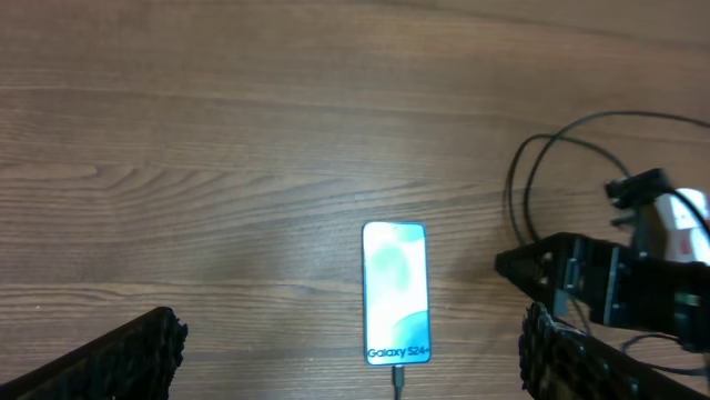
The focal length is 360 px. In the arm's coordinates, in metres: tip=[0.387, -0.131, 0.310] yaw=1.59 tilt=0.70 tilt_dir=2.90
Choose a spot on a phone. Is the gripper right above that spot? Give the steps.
Phone: at (395, 282)
Where the gripper would land: (293, 292)
Error right in the picture ≈ 0.114 m
Error up in the picture ≈ 0.011 m
Picture right, in the arm's axes = (cos(yaw), sin(yaw)) = (cos(1.59), sin(1.59)) = (-0.019, 1.000)
Picture up, in the arm's axes = (-sin(yaw), cos(yaw)) = (-1.000, -0.019)
Move = error right · picture right + error up · picture up = 0.114 · (-0.019, 1.000) + 0.011 · (-1.000, -0.019) = (-0.013, 0.114) m
Target = tip + move = (0.387, -0.131) + (-0.013, 0.114) = (0.374, -0.017) m
Distance to move = √((-0.013)² + 0.114²) = 0.115 m
Lined up (within 0.02 m)? 0.115 ≥ 0.02, so no
